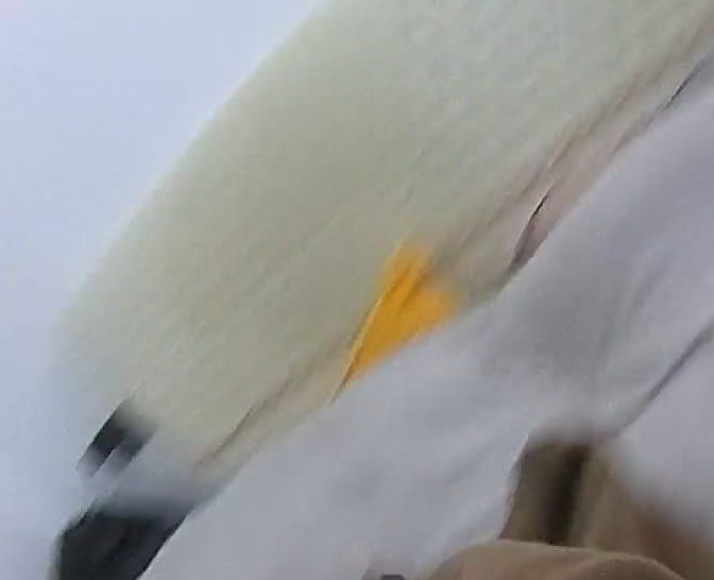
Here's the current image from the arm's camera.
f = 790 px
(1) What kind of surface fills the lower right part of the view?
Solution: Rumpled whitish cloth, it seems
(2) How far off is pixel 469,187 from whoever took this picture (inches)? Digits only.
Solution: 41.7
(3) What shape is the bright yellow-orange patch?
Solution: It is roughly triangular, with blurry edges.
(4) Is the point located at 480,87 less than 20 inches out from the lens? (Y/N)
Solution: N.
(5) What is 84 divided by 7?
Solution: It's 12
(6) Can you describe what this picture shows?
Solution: It is a blurry, tilted close-up of pale fabric-like material with a bright yellow-orange patch, a large pale greenish area behind it, and some dark and brown shapes near the bottom.
